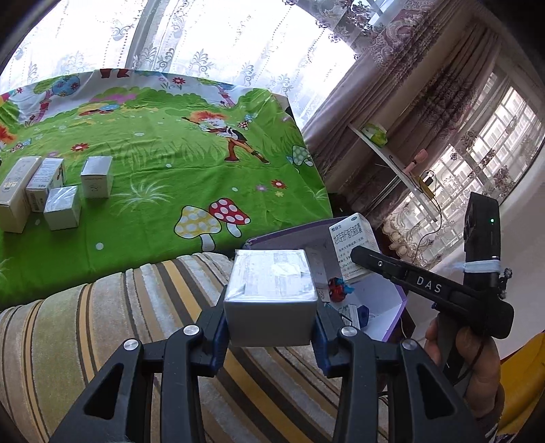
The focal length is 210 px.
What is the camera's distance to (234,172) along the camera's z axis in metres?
0.375

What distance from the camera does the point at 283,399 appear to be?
0.328 ft

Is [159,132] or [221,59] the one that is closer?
[159,132]

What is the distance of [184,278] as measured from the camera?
169 millimetres

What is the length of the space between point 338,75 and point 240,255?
114.9 centimetres

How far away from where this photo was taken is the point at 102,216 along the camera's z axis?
20.4 centimetres

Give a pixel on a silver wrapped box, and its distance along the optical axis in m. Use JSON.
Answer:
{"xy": [270, 295], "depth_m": 0.085}

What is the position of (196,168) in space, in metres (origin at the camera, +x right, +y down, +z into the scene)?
(-0.125, -0.115, 0.334)

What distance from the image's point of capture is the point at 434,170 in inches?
46.19

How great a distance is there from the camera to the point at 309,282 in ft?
0.304

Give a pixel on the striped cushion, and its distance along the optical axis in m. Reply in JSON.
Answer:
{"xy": [102, 334], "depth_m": 0.093}

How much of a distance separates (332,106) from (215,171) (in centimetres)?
85.6

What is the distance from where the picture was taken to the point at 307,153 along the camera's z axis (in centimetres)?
48.5

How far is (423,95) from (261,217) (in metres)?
1.647

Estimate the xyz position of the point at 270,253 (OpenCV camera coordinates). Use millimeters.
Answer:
(1, 10, 118)

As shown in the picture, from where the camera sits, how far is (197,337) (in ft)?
0.236

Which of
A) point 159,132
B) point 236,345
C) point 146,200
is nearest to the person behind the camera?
point 236,345

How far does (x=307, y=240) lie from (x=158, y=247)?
0.291 m

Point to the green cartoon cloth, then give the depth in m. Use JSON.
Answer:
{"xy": [177, 150], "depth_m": 0.341}

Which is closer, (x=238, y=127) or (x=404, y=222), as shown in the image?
(x=238, y=127)
